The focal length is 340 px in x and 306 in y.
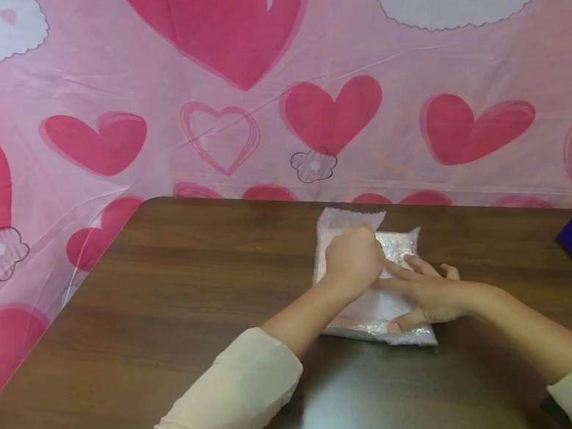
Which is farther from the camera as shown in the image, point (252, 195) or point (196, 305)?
point (252, 195)

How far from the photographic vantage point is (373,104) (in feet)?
1.719

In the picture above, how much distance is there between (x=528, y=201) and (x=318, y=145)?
39.4 centimetres

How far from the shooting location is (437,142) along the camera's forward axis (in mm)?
551

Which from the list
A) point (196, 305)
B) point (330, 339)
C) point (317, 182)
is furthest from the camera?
point (317, 182)

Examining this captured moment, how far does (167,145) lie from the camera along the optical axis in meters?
0.633

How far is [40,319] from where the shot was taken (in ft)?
1.797

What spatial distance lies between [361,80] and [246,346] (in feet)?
1.390

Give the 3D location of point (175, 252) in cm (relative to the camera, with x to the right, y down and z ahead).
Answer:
(-19.3, 7.4, 60.1)

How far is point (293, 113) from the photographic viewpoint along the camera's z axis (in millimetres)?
545

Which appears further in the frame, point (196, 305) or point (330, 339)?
point (196, 305)

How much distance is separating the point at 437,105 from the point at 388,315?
0.348 meters

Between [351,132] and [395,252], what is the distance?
0.748ft

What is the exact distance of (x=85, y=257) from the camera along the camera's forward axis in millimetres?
644

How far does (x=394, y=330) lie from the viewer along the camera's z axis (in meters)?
0.432

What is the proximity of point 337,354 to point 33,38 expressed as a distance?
0.622 m

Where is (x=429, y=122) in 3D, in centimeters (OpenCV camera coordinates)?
(22.5, -16.1, 53.1)

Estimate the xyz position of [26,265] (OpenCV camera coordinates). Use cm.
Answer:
(-39.9, 8.8, 52.7)

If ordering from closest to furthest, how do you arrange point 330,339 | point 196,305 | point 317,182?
1. point 330,339
2. point 196,305
3. point 317,182

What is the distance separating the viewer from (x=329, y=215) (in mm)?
570

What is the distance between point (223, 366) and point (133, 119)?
0.465 meters

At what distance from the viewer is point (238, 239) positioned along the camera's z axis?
63.0 centimetres

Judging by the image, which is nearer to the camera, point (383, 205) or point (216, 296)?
point (216, 296)
